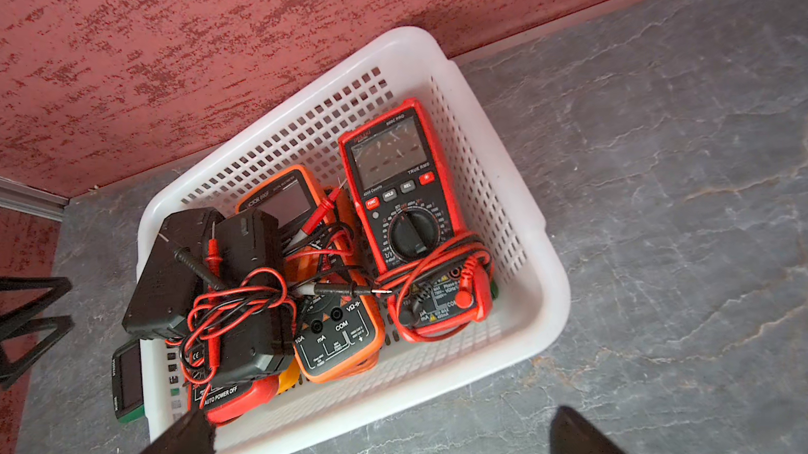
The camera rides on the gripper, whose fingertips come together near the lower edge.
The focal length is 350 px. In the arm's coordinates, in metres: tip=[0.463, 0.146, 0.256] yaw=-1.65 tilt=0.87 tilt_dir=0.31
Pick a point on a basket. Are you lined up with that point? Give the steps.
Basket: at (545, 249)
Going straight down, the gripper lands at: (489, 381)
Offset right in the image ~ 0.054 m
Offset up in the image ~ 0.077 m
Image right, in the arm's axes = (cos(yaw), sin(yaw)) = (cos(-1.65), sin(-1.65)) = (-0.079, -0.997)
Image up, in the arm's axes = (-sin(yaw), cos(yaw)) = (0.997, -0.079)
Move = offset right * image right + offset up * image up = 0.054 * (-0.079, -0.997) + 0.077 * (0.997, -0.079) = (0.073, -0.060) m
Target = tip + move = (0.463, 0.146) + (0.073, -0.060) = (0.536, 0.086) m
Distance to move = sqrt(0.073**2 + (-0.060)**2) = 0.094 m
Lined up (within 0.02 m)? 0.094 >= 0.02, so no
